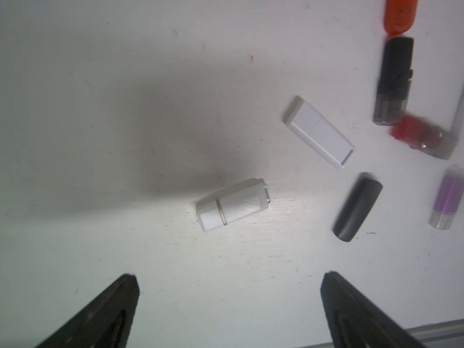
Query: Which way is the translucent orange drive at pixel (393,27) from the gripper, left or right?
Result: Right.
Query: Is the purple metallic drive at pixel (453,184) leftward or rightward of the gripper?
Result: Right.
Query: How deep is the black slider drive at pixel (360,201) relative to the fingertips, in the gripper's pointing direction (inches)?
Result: 2.6 inches.
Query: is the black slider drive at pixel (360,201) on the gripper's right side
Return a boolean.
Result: True
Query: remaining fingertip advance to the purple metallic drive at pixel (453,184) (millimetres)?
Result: 83 millimetres.
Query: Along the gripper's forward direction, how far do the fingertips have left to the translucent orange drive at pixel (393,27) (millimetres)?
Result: 92 millimetres.
